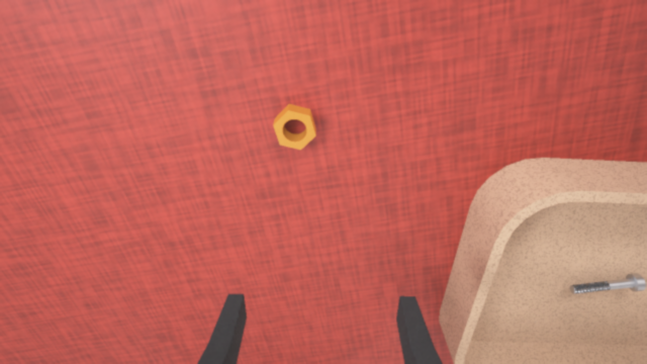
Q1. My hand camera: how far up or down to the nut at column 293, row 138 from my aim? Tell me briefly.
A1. About 3.4 cm up.

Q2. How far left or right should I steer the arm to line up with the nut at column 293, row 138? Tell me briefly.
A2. Around 1.6 cm left.

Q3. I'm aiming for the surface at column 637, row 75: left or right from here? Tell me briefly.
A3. That's right.

